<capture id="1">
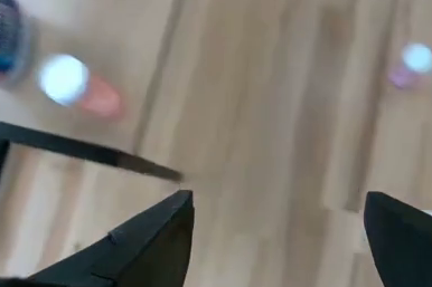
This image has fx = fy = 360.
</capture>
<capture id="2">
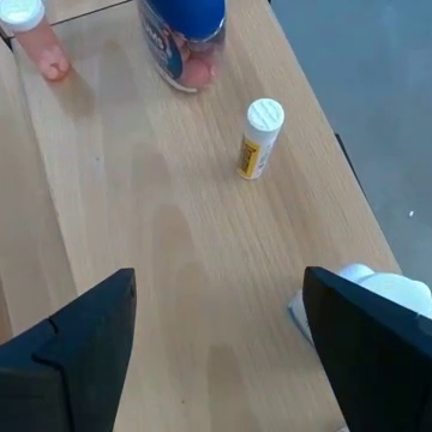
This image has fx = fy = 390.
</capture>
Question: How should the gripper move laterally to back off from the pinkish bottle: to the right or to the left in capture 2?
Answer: Right

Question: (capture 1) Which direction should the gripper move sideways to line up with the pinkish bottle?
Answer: Right

